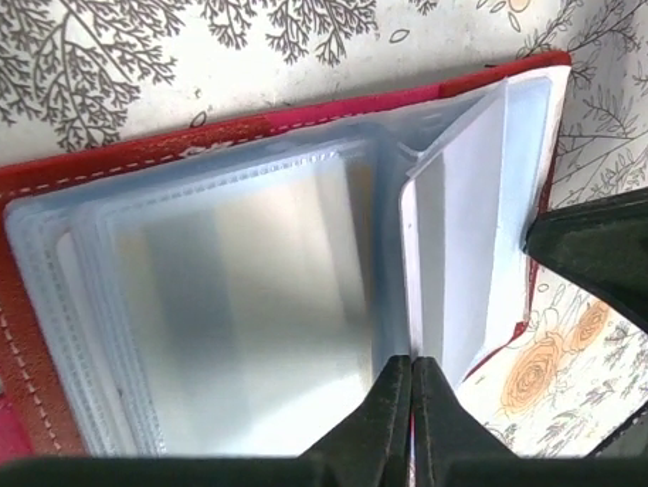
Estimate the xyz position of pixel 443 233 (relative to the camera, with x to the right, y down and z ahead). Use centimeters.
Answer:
(2.9, -0.2, 14.6)

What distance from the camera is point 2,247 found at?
10.9 centimetres

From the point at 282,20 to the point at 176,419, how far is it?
8.3cm

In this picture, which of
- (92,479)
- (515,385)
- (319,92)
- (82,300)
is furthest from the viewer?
(515,385)

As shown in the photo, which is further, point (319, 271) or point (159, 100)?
point (319, 271)

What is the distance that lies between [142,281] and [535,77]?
0.12 m

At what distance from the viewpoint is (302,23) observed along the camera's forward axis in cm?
12.6

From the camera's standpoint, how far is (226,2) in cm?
11.7

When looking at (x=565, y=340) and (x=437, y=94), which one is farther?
(x=565, y=340)

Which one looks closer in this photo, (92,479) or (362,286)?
(92,479)

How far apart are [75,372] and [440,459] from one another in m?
0.07

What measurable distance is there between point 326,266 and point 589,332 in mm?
178

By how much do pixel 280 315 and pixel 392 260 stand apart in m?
0.03

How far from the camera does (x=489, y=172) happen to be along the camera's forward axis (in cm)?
16.0

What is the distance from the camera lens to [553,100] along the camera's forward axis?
0.17 meters

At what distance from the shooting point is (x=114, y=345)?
11.9 cm

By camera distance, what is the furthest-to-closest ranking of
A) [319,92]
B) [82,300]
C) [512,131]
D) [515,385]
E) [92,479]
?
[515,385], [512,131], [319,92], [82,300], [92,479]

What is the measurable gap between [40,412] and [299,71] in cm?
8.3

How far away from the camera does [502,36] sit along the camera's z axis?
0.522ft

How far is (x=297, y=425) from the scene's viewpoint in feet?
0.51

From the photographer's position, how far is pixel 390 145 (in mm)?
138

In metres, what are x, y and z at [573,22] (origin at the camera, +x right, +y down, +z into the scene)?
(0.073, -0.065, 0.173)

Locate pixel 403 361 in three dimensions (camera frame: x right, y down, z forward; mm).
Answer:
(18, 26, 135)
